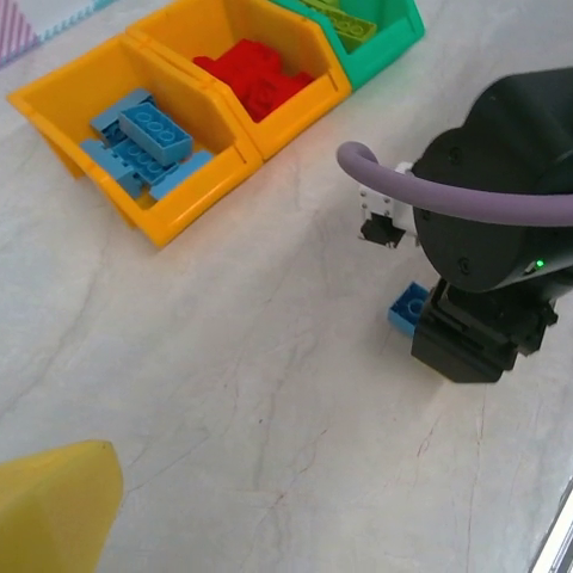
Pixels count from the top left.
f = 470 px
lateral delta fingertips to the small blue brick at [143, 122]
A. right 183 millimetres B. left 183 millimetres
B. left 183 millimetres
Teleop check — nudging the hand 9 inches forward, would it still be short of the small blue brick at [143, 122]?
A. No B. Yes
B. Yes
